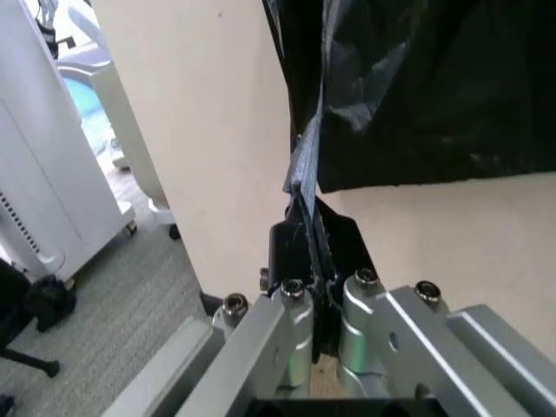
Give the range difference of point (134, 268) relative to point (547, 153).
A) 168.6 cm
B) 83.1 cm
B
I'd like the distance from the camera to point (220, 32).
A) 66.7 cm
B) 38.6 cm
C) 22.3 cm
B
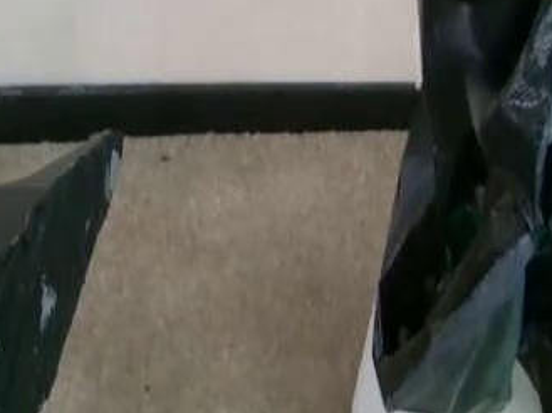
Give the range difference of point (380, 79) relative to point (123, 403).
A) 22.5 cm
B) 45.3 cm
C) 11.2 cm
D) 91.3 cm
A
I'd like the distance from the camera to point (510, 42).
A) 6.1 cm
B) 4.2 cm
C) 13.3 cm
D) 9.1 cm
C
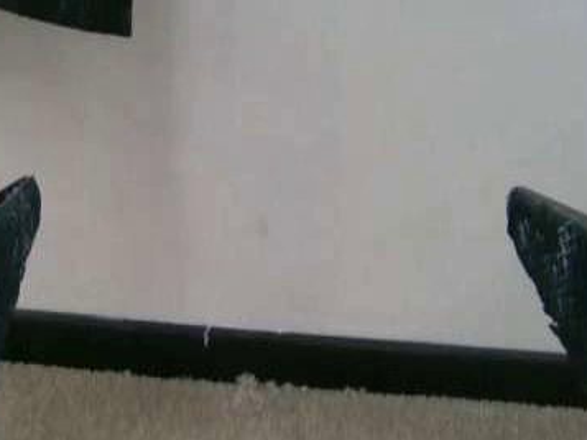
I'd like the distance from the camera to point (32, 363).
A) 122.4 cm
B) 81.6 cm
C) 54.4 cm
C
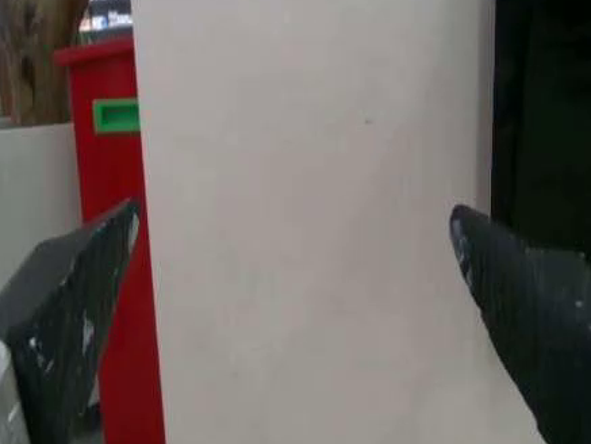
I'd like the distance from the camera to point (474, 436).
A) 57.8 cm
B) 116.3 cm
A
